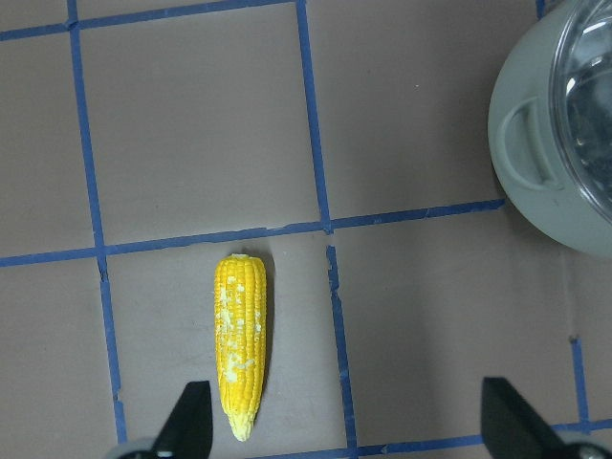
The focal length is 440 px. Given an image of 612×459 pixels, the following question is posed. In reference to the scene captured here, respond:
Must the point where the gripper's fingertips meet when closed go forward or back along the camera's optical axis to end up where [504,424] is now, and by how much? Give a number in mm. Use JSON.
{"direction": "back", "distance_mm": 33}

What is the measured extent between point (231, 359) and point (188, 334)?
74mm

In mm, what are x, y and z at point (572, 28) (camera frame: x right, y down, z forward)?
(190, -146, 319)

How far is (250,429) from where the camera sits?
17.26 inches

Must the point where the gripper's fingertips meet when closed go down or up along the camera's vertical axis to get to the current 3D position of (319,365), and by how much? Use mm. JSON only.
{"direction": "down", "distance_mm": 84}

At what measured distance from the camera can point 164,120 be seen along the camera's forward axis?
18.21 inches

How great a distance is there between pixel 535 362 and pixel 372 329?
0.562ft

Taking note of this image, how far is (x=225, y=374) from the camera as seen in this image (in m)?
0.42

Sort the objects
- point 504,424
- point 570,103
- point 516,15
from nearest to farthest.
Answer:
point 504,424 < point 570,103 < point 516,15

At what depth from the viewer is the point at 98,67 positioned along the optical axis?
0.46 m

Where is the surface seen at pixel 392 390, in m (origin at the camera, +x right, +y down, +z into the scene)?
(0.085, 0.168, 0.460)

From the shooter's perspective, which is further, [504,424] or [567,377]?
[567,377]

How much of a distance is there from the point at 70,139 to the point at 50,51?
0.10 m

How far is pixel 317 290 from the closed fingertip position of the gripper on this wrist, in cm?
30.0

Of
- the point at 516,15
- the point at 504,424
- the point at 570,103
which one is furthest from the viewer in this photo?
the point at 516,15

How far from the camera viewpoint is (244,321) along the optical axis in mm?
414

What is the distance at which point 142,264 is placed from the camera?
1.528ft

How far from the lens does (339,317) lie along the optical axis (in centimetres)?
46.0

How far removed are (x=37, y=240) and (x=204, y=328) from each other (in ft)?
0.66

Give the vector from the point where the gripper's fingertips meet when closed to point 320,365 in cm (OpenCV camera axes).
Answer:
(-0.1, 8.4, 30.1)

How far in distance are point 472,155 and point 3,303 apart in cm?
51.9

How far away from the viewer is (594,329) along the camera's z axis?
0.45 metres

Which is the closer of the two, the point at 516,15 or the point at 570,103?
the point at 570,103

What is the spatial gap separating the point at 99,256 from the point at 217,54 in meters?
0.25

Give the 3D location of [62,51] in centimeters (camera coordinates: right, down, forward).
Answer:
(-26.1, -18.8, 46.5)

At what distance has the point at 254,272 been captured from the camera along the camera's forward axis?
421 millimetres
